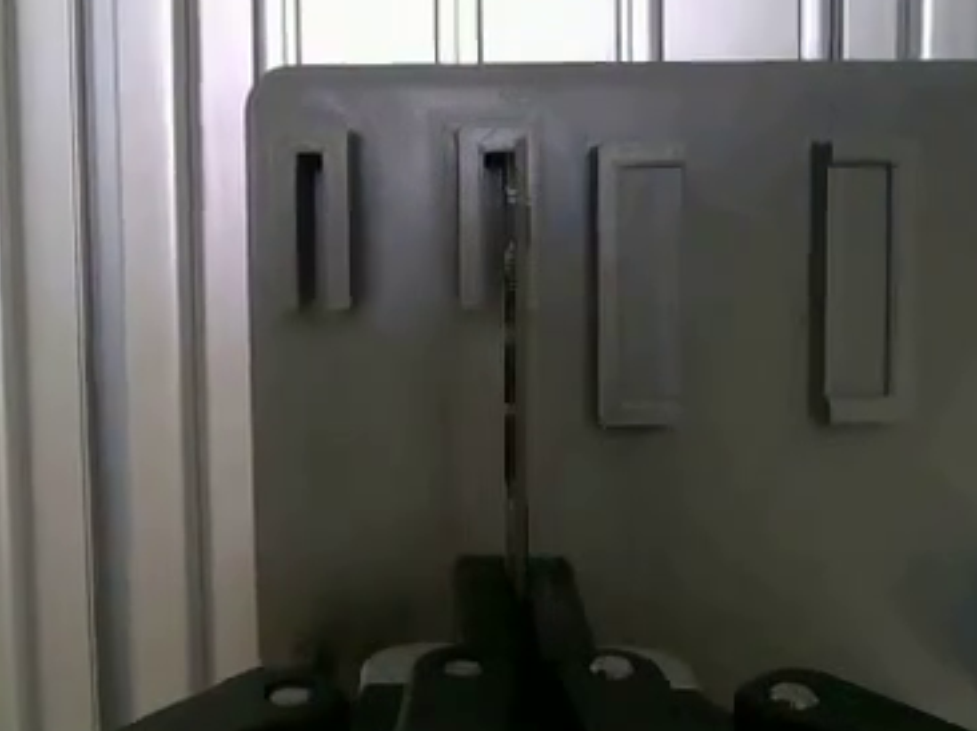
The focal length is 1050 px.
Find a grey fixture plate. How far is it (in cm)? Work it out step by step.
Position in the image: (759, 513)
Endpoints: (731, 65), (731, 689)
Apparent size = 689 − 65 = 624 px
Physical size ≈ 13.5 cm
Depth = focal length × physical size ÷ apparent size = 1050 × 13.5 ÷ 624 = 22.7 cm
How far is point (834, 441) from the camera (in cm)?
22.5
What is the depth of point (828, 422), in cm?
22.5
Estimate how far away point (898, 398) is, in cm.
21.5
